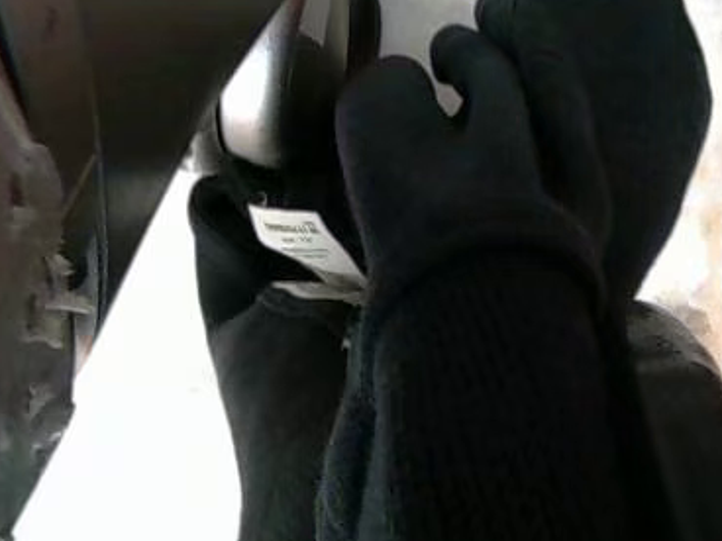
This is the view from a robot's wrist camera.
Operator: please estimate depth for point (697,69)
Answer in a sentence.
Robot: The range from the camera to point (697,69) is 13.5 cm.
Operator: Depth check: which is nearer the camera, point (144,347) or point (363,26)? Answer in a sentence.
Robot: Checking point (144,347) against point (363,26), the one with less depth is point (363,26).
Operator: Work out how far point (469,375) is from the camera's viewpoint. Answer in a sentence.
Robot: The depth of point (469,375) is 7.1 cm.
